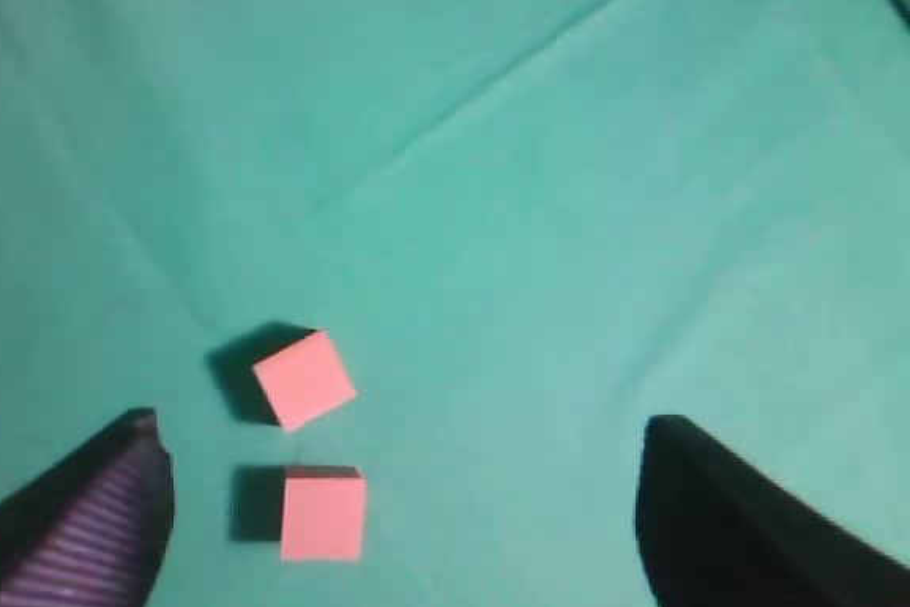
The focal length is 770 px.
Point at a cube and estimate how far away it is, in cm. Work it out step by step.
Position in the image: (327, 495)
Edge pixels: (283, 513), (365, 513)
Size in the image = 365 - 283 = 82 px
Actual size ≈ 3.2 cm
Depth = focal length · actual size / size in the image = 770 · 3.2 / 82 = 30.0 cm
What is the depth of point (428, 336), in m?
0.341
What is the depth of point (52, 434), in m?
0.313
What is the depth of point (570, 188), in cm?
36.6
